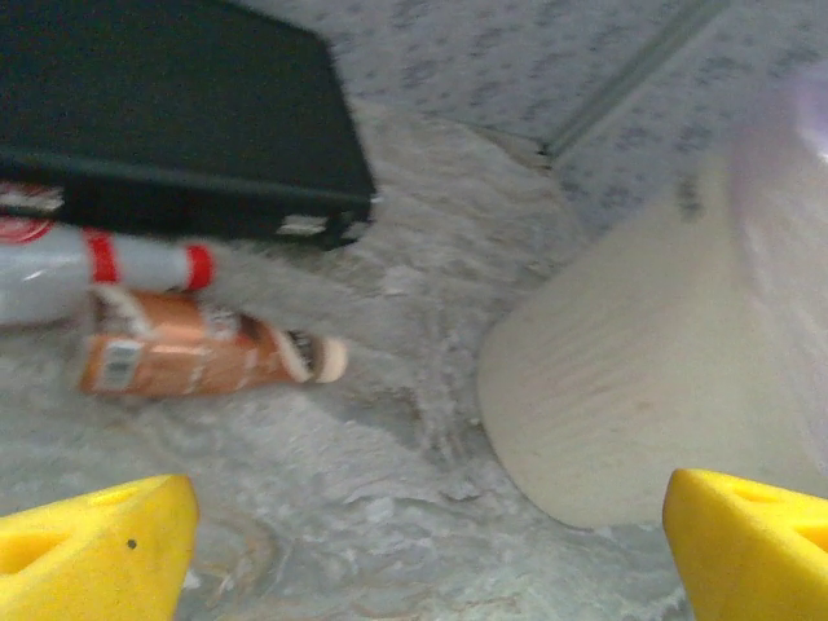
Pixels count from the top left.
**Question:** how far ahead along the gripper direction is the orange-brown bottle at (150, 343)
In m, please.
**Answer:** 0.156 meters ahead.

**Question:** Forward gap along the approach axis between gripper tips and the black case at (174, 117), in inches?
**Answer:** Roughly 11.1 inches.

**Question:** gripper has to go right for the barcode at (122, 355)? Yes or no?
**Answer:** No

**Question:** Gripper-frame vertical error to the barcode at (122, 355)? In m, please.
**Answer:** In the gripper frame, the vertical correction needed to align with the barcode at (122, 355) is 0.056 meters down.

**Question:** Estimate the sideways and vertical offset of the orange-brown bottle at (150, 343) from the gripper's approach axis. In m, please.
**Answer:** It's 0.142 meters left and 0.055 meters down in the gripper's frame.

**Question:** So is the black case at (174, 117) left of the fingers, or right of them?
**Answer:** Hmm, left.

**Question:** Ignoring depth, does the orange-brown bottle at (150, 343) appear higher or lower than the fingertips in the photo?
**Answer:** In the photo, the orange-brown bottle at (150, 343) appears higher than the fingertips.

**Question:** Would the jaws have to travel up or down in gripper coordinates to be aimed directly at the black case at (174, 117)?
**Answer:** To aim directly at the black case at (174, 117), the end effector must shift, in its own frame, up.

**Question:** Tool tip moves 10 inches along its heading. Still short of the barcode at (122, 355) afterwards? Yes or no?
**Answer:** No

